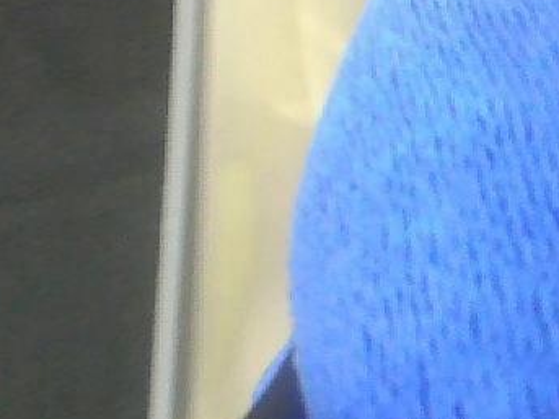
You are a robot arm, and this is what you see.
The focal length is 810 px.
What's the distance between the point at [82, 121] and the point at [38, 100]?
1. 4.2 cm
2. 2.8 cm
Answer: 1. 4.2 cm
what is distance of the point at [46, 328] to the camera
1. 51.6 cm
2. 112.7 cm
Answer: 1. 51.6 cm
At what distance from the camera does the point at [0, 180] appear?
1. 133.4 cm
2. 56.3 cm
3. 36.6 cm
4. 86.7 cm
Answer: 2. 56.3 cm
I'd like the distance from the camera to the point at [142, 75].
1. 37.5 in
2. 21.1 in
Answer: 2. 21.1 in
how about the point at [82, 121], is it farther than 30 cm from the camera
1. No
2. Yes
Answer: 2. Yes
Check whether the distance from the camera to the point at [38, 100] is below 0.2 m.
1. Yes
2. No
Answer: 2. No
